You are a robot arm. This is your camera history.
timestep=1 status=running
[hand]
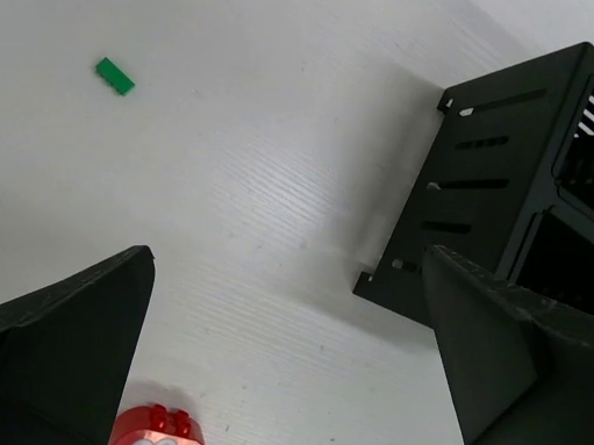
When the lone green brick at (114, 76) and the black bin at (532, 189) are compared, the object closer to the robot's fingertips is the black bin.
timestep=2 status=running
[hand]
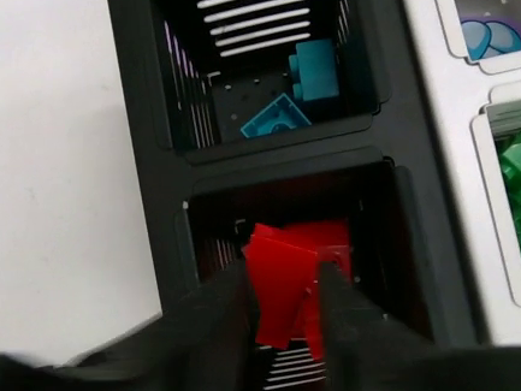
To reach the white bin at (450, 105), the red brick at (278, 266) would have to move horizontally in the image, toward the right.
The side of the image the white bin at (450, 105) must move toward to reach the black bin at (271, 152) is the left.
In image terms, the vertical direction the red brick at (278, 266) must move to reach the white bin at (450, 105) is up.
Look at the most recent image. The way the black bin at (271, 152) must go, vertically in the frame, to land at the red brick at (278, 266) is down.
